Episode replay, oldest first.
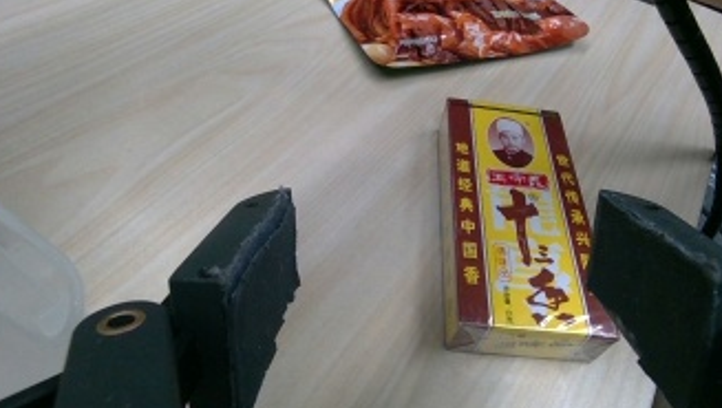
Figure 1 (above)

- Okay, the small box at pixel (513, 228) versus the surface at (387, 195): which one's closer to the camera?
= small box at pixel (513, 228)
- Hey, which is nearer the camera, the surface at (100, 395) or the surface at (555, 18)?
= surface at (100, 395)
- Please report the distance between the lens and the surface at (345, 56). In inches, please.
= 11.2
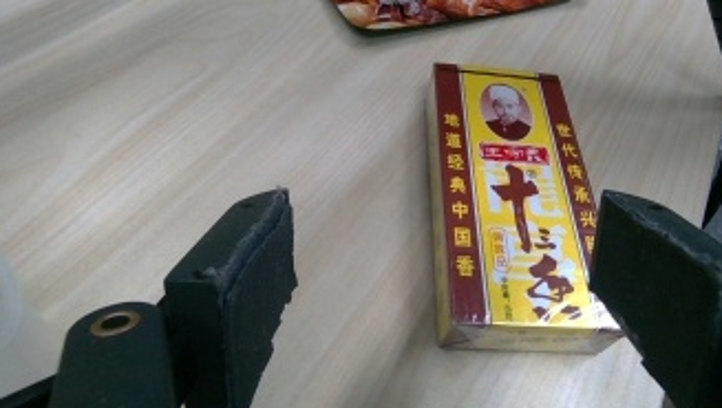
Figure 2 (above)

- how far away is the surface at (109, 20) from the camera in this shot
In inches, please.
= 9.5
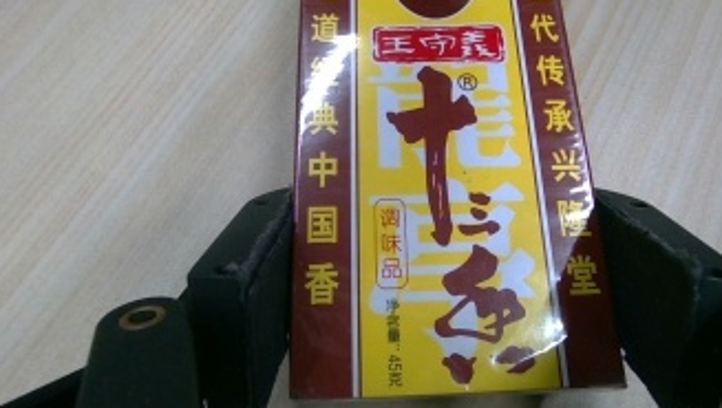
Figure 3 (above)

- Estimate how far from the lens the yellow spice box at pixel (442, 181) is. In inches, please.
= 3.2
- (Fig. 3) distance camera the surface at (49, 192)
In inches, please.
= 4.8
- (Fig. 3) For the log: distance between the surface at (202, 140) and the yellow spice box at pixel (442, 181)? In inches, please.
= 2.7
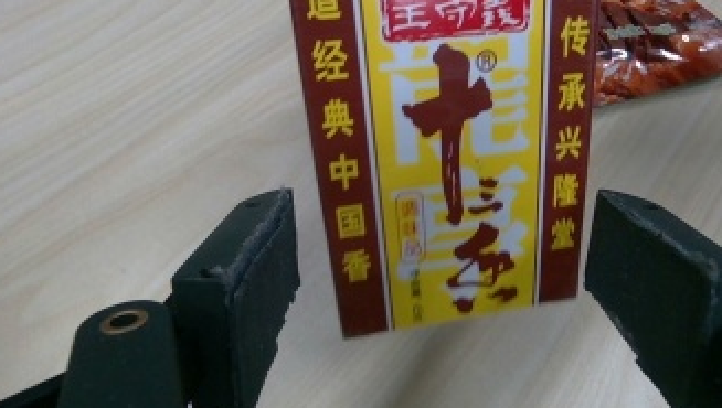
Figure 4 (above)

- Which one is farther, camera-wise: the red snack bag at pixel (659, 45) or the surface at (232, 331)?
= red snack bag at pixel (659, 45)
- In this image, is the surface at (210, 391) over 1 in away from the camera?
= Yes
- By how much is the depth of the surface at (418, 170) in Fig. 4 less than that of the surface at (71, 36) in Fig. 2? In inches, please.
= 4.9
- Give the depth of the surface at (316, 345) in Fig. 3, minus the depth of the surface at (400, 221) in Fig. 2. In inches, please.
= -4.5
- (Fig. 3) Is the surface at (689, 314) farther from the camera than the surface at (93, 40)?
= No
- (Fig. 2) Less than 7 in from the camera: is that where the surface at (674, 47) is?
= No
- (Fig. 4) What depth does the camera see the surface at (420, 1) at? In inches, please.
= 3.8
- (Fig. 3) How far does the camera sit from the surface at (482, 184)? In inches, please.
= 3.2
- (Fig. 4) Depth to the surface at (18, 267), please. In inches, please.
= 7.4
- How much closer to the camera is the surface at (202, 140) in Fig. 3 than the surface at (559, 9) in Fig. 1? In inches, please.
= 7.9
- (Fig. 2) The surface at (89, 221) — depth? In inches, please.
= 7.2
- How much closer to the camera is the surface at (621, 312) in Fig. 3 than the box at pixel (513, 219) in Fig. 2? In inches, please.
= 3.5
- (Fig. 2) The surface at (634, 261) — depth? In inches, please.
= 3.3
